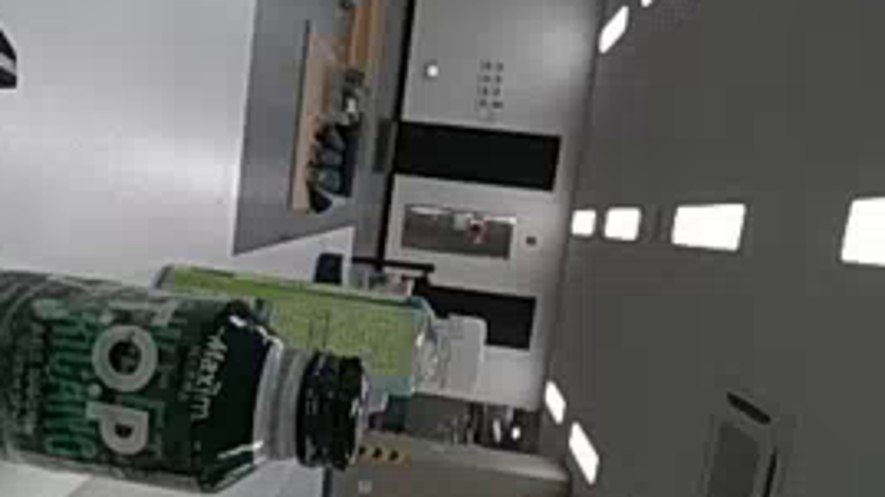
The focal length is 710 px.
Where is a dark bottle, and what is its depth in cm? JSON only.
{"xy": [100, 380], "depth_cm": 21.1}
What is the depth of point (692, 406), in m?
4.888
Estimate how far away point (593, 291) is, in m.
8.761
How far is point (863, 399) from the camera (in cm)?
295.2
